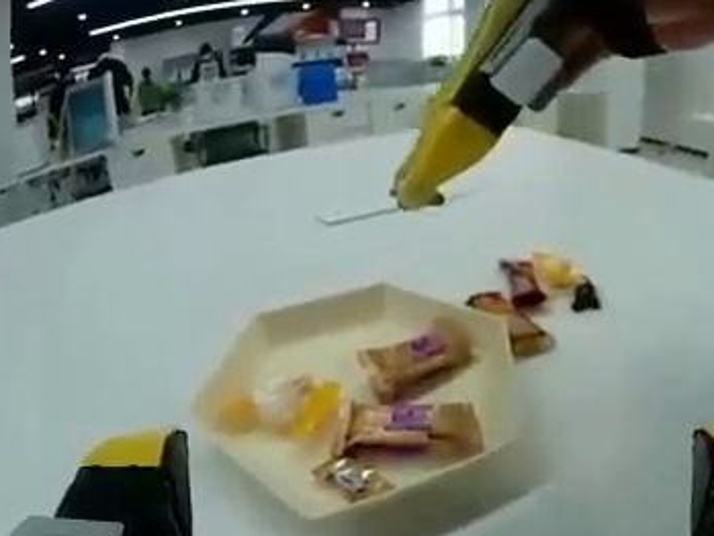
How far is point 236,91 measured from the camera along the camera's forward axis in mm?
2271

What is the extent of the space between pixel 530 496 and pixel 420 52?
629.5cm

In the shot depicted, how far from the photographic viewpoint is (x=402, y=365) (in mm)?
288

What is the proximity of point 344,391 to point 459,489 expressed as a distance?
4.31 inches

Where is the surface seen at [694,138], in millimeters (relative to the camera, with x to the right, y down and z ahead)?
(3235, -1278, 3123)

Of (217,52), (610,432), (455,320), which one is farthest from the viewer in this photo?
(217,52)

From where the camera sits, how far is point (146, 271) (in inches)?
21.02

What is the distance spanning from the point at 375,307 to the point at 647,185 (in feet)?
2.048

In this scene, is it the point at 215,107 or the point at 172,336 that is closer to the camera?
the point at 172,336

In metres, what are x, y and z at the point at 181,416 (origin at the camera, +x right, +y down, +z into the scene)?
(-0.136, 0.110, 0.294)

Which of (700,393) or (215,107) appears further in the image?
(215,107)

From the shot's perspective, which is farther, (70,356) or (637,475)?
(70,356)

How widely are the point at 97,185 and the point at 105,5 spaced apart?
169.98 inches

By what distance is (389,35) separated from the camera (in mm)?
5563

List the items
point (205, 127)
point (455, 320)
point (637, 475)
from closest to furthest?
1. point (637, 475)
2. point (455, 320)
3. point (205, 127)

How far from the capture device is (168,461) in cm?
8.8

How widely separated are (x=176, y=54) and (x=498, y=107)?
22.015 feet

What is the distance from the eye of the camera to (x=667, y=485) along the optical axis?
179 millimetres

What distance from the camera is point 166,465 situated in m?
0.086

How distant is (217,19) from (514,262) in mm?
6539

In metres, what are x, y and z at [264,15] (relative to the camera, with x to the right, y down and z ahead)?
(-1.494, -3.630, 5.472)

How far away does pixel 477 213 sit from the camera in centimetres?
59.2

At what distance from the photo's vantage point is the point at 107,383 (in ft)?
1.081
